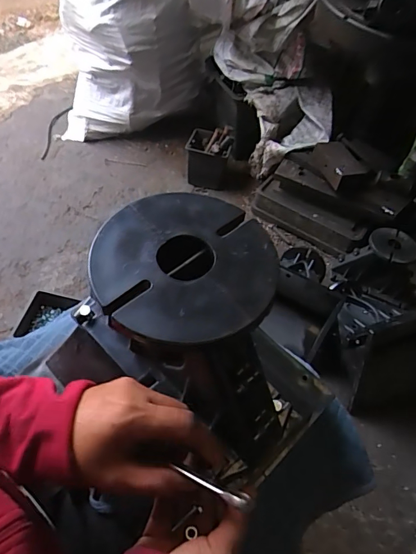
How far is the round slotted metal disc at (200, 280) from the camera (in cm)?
26.3
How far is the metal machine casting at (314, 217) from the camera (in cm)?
123.4
